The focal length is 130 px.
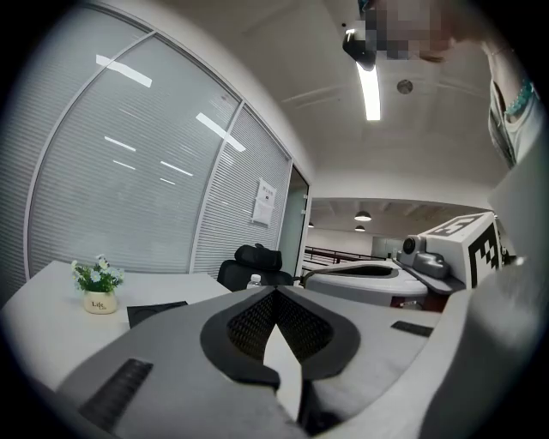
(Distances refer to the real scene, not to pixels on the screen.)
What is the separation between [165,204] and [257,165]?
100.1 centimetres

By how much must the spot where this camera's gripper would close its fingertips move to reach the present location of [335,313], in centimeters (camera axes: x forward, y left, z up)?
(-5.3, -2.4, 0.3)

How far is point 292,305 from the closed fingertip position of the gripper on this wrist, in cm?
2.9

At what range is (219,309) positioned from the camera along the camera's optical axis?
61 mm

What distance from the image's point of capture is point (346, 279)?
9.7 centimetres

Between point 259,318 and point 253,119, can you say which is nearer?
point 259,318

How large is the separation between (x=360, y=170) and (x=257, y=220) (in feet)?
7.855

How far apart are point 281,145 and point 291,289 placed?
195.0 cm

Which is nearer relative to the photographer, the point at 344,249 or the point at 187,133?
the point at 187,133

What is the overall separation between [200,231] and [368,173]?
296.9 cm

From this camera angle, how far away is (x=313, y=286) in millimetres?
105

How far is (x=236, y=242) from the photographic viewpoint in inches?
47.76

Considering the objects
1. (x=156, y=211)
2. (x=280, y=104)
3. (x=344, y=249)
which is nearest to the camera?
(x=156, y=211)

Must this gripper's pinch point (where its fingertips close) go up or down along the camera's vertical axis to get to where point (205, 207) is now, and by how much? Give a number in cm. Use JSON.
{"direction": "up", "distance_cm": 15.5}

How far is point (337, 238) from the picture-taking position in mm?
4762

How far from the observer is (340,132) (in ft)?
7.614

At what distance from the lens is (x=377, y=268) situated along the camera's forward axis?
118 millimetres

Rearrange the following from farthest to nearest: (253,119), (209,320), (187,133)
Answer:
(253,119)
(187,133)
(209,320)

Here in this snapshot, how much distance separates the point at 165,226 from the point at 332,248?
16.932 feet

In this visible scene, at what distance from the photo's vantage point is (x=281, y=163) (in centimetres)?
179.2

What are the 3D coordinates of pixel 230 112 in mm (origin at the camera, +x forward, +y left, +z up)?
(979, 429, 1019)

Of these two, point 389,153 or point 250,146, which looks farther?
point 389,153

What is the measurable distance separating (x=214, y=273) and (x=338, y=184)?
8.812 feet

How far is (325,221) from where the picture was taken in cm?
477.2

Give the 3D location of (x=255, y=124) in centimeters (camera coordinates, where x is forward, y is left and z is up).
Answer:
(128.0, 23.6, 109.9)

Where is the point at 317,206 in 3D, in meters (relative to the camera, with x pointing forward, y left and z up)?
(4.722, -1.586, 0.524)

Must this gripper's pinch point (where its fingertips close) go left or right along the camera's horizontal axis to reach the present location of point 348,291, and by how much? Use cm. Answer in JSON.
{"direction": "right", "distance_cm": 4.9}
